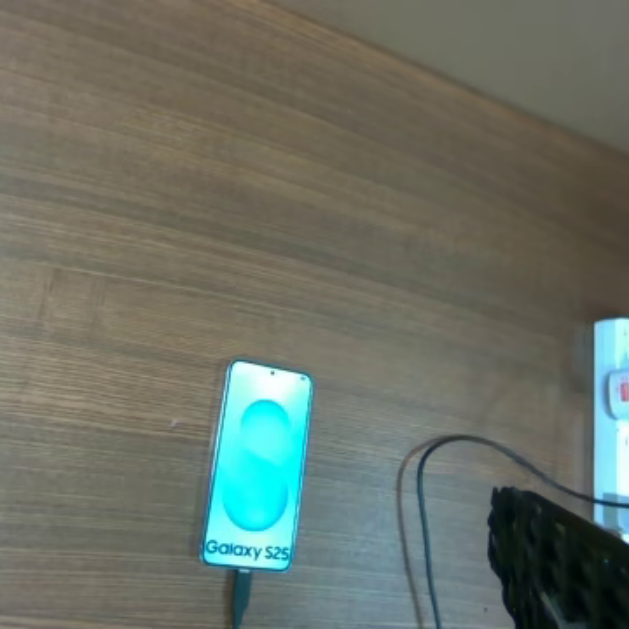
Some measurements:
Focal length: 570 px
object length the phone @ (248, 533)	14.6 cm
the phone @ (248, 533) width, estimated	7.1 cm
